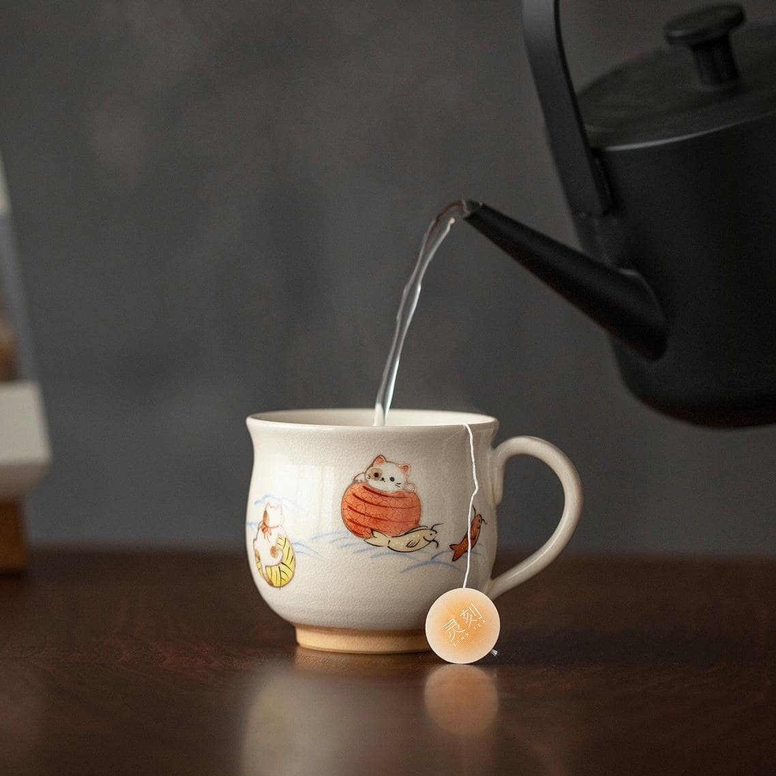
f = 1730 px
Input: What distance is the kettle spout from the camera at, in inches? Round it. Use a full sentence.
Output: The kettle spout sits 24 inches from the camera.
Input: So how far away from us is the mug rim in this picture, in inches? Round it. Use a full sentence.
Output: The estimated depth of the mug rim from the camera is 26 inches.
Input: Q: distance between the mug rim located at <367, 414> and the kettle spout located at <581, 281>, in inches? Round it. Use a full sentence.
Output: The kettle spout located at <581, 281> lies at a distance from the mug rim located at <367, 414> of about 4 inches.
Input: Please tell me the depth of the surface at <445, 579> as seen from the camera. (Unit: inches) Round it. Use a full sentence.
Output: The distance from the camera to the surface at <445, 579> is 23 inches.
Input: In this image, is the ceramic mug located at <382, 518> over 12 inches away from the camera? Write 1 for yes and 0 for no.
Output: 1
Input: The unglazed clay foot of mug located at <361, 640> — depth, in inches? Round it. Use a full sentence.
Output: From where the picture was taken, the unglazed clay foot of mug located at <361, 640> is about 23 inches away.
